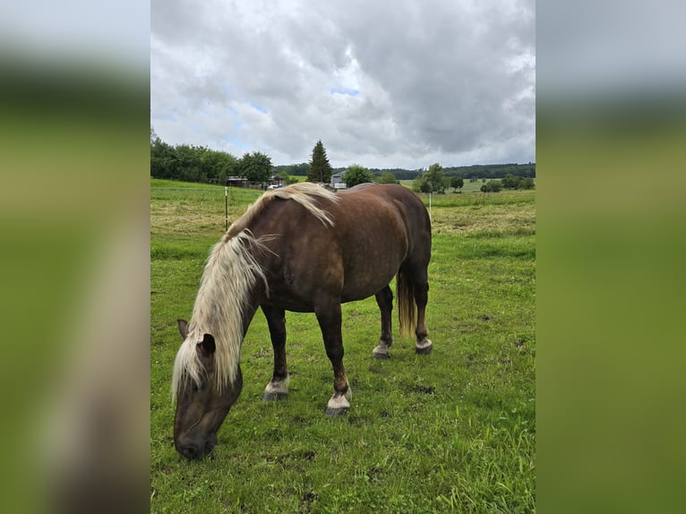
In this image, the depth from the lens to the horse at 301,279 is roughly 2.50 m.
